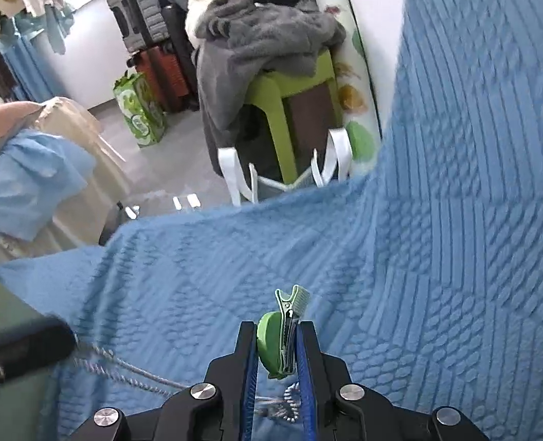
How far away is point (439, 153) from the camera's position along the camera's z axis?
0.665 ft

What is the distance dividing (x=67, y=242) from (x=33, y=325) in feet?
2.550

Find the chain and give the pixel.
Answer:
(288,404)

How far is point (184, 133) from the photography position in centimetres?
148.2

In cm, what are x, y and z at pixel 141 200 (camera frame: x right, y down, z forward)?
(-51.9, -8.9, 119.1)

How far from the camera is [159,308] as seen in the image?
305mm

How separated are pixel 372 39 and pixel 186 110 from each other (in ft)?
4.217

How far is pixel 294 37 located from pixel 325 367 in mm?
603

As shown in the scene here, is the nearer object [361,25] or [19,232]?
[19,232]

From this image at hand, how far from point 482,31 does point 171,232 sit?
1.216 feet

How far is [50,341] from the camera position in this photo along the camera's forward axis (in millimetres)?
103

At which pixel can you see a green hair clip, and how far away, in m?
(281,344), 0.110 m

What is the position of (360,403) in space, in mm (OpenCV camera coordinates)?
(23, 46, 68)

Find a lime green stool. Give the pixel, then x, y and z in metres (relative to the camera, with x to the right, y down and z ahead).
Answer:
(279, 131), at (0.019, -0.202, 0.696)

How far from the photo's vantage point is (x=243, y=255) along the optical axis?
0.335 m

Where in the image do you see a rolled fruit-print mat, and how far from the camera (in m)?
[350, 78], 0.712 m

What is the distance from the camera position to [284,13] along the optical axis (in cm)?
62.1

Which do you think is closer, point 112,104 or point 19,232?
point 19,232

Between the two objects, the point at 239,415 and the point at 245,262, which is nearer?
the point at 239,415

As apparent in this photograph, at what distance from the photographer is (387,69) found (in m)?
0.577

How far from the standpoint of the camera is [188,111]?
1.653 m
